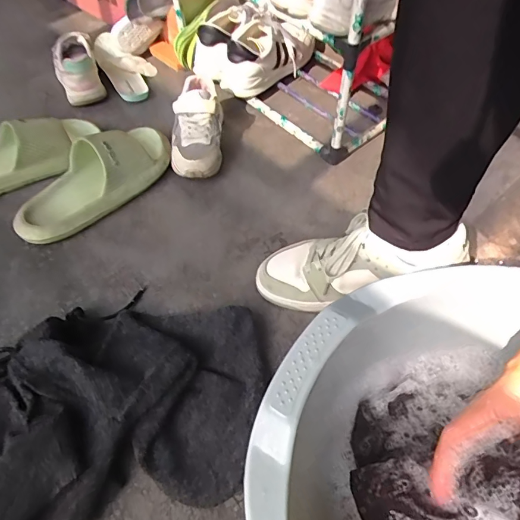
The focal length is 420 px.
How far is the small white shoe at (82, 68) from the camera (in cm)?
78.4
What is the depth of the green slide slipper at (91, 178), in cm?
63.1
